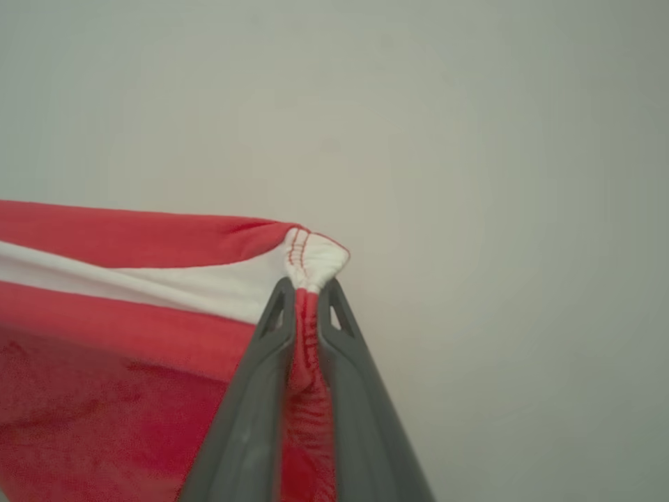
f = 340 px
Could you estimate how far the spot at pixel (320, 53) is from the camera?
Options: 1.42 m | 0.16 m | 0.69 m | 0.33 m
0.33 m
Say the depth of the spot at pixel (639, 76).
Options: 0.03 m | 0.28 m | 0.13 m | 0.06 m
0.28 m
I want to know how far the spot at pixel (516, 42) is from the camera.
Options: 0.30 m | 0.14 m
0.30 m
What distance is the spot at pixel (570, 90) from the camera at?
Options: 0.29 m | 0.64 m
0.29 m
